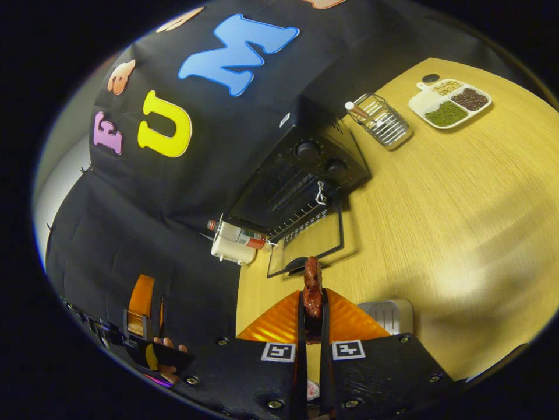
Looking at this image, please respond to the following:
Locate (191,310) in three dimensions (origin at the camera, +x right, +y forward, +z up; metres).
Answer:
(-0.627, 0.986, -0.738)

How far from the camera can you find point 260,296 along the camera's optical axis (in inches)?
20.53

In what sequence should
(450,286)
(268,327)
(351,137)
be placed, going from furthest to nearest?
(351,137) > (450,286) > (268,327)

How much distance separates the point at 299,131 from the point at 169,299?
1361mm

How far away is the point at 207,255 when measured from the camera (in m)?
1.175

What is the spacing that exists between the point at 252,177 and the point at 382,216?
239 millimetres

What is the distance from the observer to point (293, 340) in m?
0.068

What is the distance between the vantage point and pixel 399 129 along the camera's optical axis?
0.829 feet

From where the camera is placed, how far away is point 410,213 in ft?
0.700

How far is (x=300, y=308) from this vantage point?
0.100 m

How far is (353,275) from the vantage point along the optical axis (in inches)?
10.21

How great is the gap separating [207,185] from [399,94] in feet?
2.804

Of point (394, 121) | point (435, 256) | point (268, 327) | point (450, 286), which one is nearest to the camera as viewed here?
point (268, 327)

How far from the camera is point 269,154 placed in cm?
29.1

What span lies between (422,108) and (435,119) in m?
0.051

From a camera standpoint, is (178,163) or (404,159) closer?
(404,159)

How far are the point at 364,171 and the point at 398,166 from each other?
0.064 m

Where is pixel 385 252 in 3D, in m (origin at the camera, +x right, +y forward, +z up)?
(0.148, 0.226, -0.068)

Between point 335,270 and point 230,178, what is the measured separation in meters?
0.668

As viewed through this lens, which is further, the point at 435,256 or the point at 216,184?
the point at 216,184

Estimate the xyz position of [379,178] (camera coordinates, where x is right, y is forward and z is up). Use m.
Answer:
(0.177, 0.297, 0.067)

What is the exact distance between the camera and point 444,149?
184mm

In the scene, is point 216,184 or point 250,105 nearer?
point 250,105
